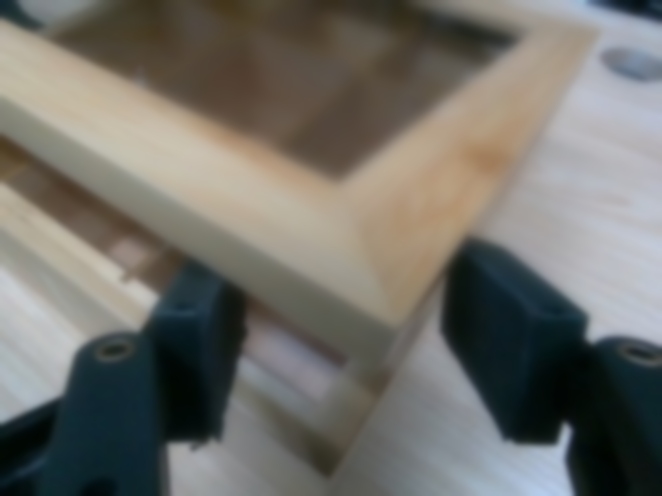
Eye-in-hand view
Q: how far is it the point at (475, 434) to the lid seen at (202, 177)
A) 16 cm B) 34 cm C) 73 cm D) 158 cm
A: A
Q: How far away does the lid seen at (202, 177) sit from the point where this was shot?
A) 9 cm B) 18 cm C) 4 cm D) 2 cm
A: A
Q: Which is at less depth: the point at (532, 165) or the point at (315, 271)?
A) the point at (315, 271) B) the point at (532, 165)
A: A
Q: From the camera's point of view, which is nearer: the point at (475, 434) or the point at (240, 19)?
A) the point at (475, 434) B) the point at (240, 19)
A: A
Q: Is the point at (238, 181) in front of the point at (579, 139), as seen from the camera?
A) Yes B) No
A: A
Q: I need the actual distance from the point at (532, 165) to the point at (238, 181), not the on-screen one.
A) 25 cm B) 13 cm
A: A
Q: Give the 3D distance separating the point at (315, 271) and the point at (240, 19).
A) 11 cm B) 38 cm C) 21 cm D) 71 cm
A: C
